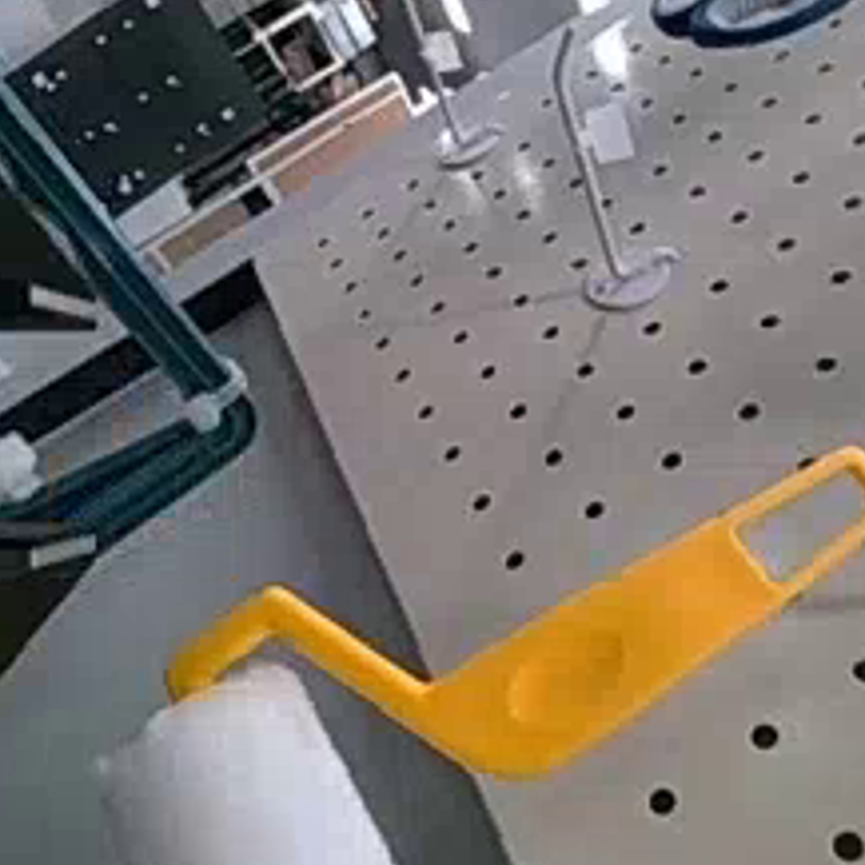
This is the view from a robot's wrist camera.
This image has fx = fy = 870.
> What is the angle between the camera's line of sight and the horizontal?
40°
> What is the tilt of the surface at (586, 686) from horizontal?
35°
